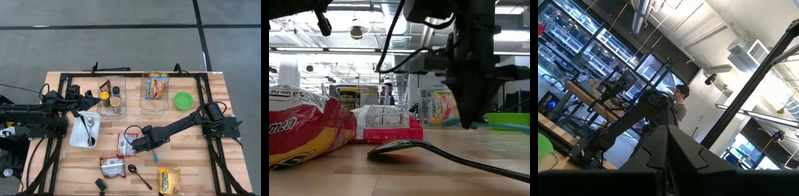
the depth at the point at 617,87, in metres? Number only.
2.07
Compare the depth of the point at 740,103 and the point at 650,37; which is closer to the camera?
point at 740,103
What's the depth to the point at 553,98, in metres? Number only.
2.18
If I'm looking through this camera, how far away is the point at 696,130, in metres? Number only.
4.74
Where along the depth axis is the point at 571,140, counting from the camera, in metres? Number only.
0.74
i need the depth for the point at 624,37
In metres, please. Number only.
4.26
